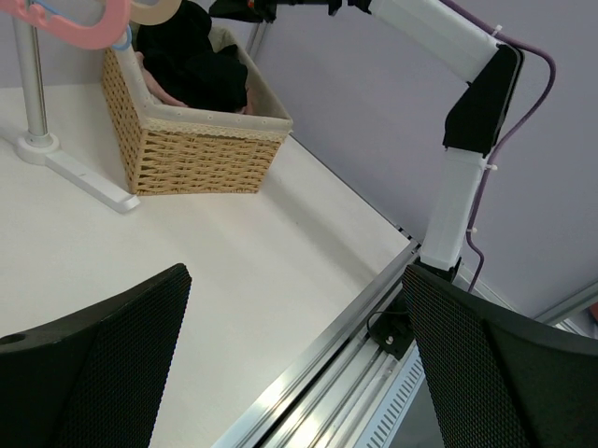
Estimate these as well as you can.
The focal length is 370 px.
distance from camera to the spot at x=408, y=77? Estimated at 827 mm.
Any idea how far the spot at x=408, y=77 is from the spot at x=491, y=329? It's about 855 mm.
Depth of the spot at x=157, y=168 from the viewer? 591 mm or so.
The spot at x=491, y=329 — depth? The depth is 83 mm.
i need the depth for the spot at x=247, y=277 Close to 597 mm.
